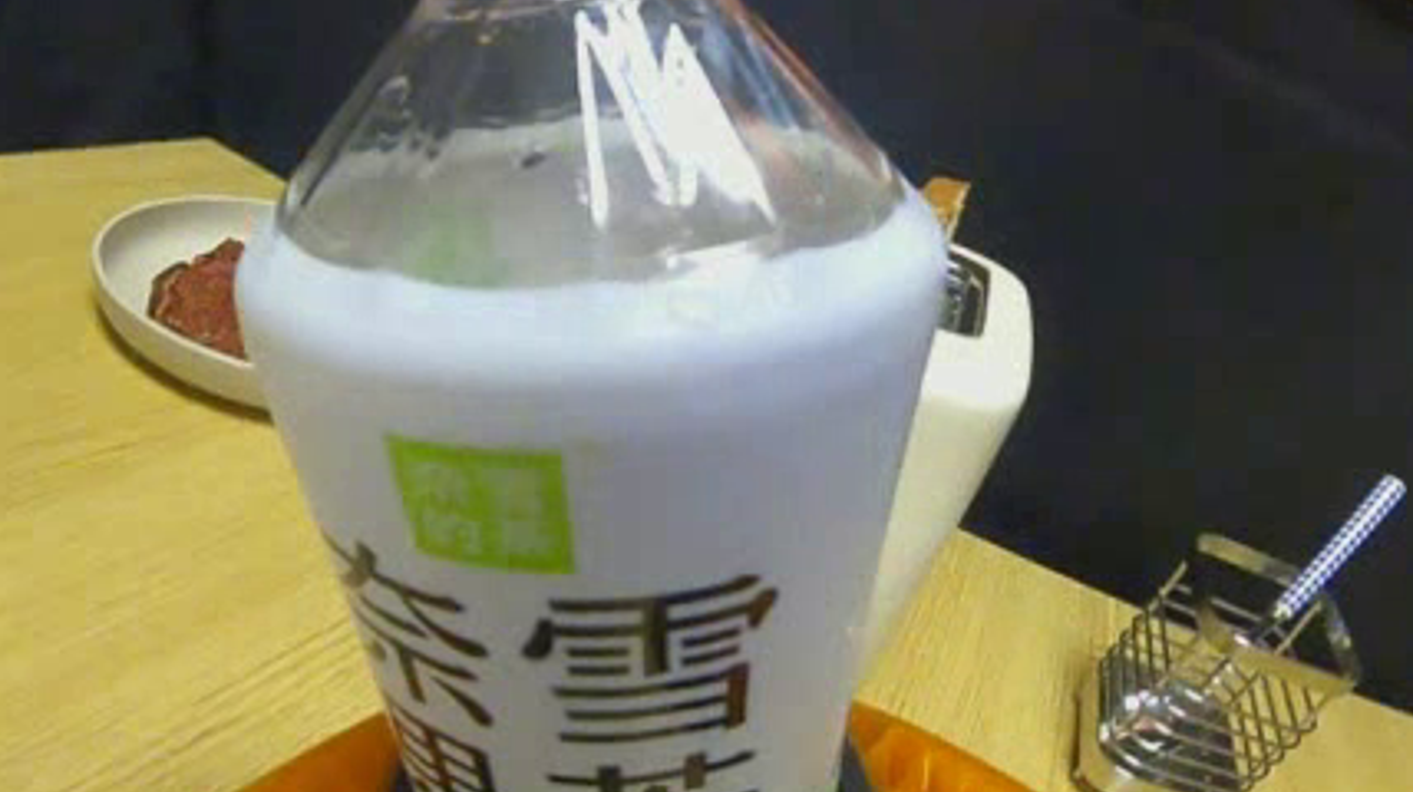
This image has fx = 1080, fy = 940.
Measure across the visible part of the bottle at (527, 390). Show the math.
Real size ≈ 4.9 cm
Edge pixels: (247, 344), (899, 453)
Size in the image = sqrt((899 - 247)^2 + (453 - 344)^2) = 661 px
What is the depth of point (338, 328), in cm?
7.0
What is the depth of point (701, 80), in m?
0.077
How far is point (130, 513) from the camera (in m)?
0.317
